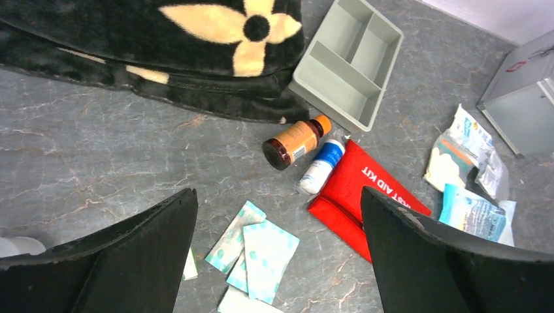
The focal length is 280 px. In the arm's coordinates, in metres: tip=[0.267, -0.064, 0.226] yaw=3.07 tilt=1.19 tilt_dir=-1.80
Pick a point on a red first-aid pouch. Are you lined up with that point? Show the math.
Red first-aid pouch: at (358, 172)
Going straight down, the gripper lands at: (214, 218)
Offset right in the image ≈ 0.205 m
Offset up in the image ≈ 0.070 m
Image right, in the arm's axes = (cos(yaw), sin(yaw)) = (cos(3.07), sin(3.07)) = (-0.997, 0.072)
Image up, in the arm's axes = (-sin(yaw), cos(yaw)) = (-0.072, -0.997)
Move = offset right · image right + offset up · image up = 0.205 · (-0.997, 0.072) + 0.070 · (-0.072, -0.997) = (-0.209, -0.055) m
Target = tip + move = (0.267, -0.064) + (-0.209, -0.055) = (0.058, -0.119) m
Length of the move = √((-0.209)² + (-0.055)²) = 0.216 m
Lined up (within 0.02 m)? 0.216 ≥ 0.02, so no
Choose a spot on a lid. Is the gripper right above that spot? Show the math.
Lid: at (322, 119)
Going straight down, the gripper lands at: (214, 218)
Offset right in the image ≈ 0.136 m
Offset up in the image ≈ 0.138 m
Image right, in the arm's axes = (cos(yaw), sin(yaw)) = (cos(3.07), sin(3.07)) = (-0.997, 0.072)
Image up, in the arm's axes = (-sin(yaw), cos(yaw)) = (-0.072, -0.997)
Move = offset right · image right + offset up · image up = 0.136 · (-0.997, 0.072) + 0.138 · (-0.072, -0.997) = (-0.146, -0.128) m
Target = tip + move = (0.267, -0.064) + (-0.146, -0.128) = (0.121, -0.192) m
Length of the move = √((-0.146)² + (-0.128)²) = 0.194 m
Lined up (within 0.02 m)? 0.194 ≥ 0.02, so no
